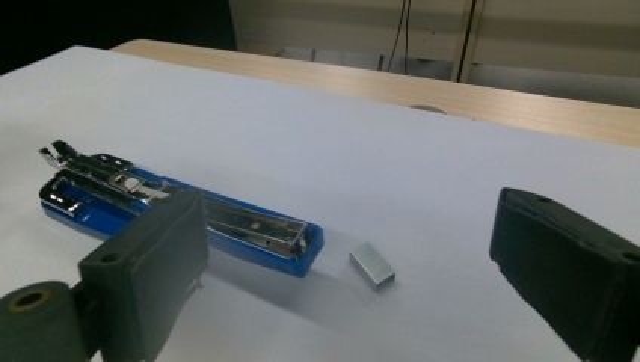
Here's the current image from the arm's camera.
Which is the more faraway one, the stapler located at (187, 205) or the spot at pixel (113, 53)?
the spot at pixel (113, 53)

How far from the camera would you say the spot at pixel (245, 347) is?
154 millimetres

Report the depth value at the spot at pixel (74, 100).
372 millimetres

How far is it from the spot at pixel (113, 53) over to the stapler located at (187, 205)?
510 millimetres

Based on this photo, what's the distance between the spot at pixel (323, 178) and the spot at pixel (165, 86)?
250 millimetres

